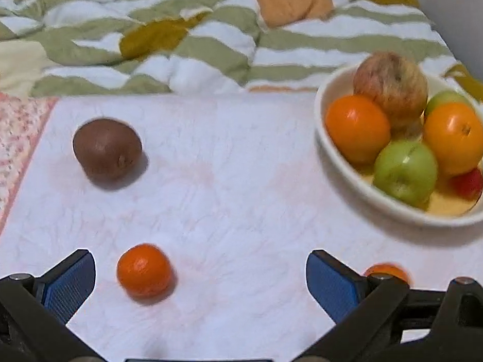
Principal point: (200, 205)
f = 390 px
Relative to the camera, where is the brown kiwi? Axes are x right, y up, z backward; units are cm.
-7.0, 1.3, -29.2
